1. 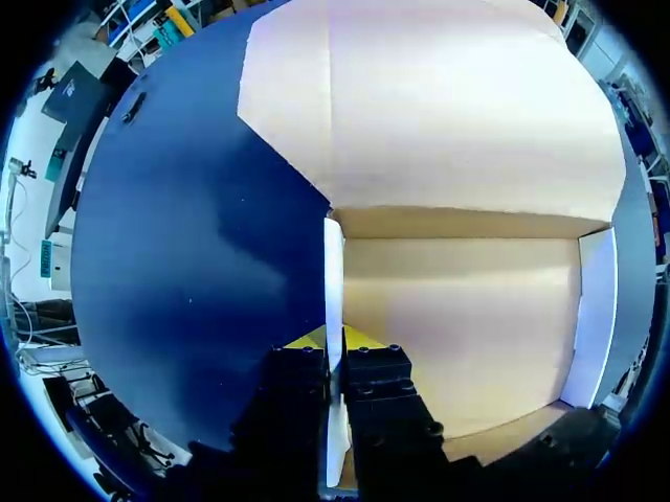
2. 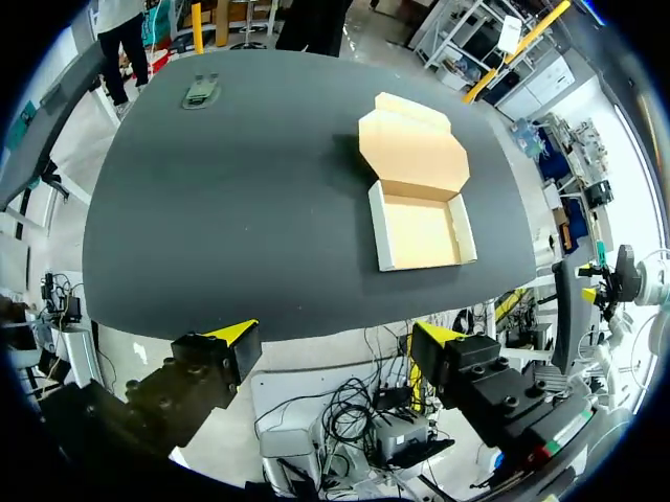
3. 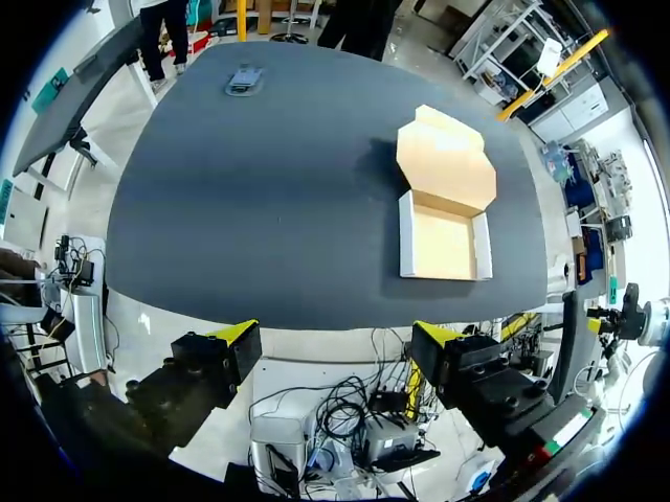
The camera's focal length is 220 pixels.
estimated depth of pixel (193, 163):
308 millimeters
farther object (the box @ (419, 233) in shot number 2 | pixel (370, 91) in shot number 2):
pixel (370, 91) in shot number 2
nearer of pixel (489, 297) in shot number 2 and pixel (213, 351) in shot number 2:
pixel (213, 351) in shot number 2
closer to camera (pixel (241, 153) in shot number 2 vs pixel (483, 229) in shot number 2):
pixel (241, 153) in shot number 2
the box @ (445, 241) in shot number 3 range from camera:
388 millimeters
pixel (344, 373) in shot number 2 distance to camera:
906 millimeters
